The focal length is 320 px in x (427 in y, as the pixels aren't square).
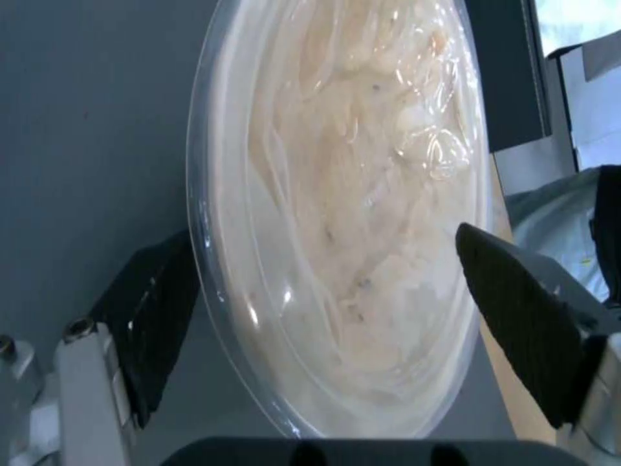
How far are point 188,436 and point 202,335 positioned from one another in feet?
0.091

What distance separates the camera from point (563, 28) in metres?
0.336

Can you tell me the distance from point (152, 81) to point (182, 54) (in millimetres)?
17

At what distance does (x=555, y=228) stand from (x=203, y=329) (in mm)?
1223

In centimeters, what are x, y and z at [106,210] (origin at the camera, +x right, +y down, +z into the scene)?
(-6.6, -0.6, 10.2)

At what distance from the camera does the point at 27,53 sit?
0.091m

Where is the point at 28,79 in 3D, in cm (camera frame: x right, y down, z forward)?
(-8.1, -3.4, 9.1)

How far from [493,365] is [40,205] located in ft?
1.491

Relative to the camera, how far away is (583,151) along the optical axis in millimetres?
2188

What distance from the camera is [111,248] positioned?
0.336 ft

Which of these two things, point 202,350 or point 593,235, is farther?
point 593,235

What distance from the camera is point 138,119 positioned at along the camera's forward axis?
0.111 m

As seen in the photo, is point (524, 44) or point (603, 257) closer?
point (524, 44)

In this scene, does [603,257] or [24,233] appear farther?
[603,257]

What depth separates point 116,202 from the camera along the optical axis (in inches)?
4.12

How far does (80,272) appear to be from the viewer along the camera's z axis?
9.6cm

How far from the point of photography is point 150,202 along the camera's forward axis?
4.42 inches
